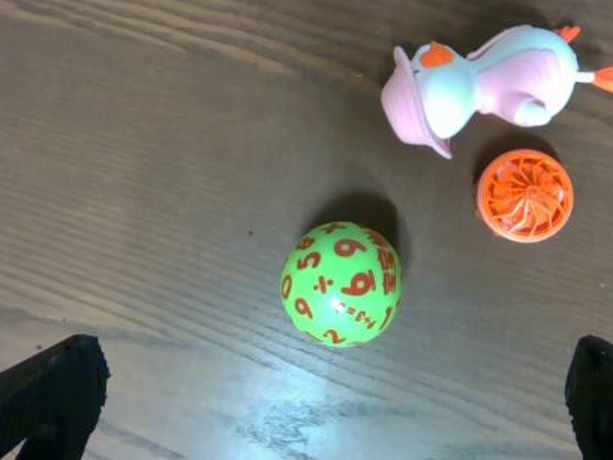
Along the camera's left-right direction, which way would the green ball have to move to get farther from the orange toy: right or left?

left

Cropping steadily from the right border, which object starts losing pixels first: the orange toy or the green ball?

the orange toy

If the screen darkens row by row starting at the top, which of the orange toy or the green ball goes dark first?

the orange toy

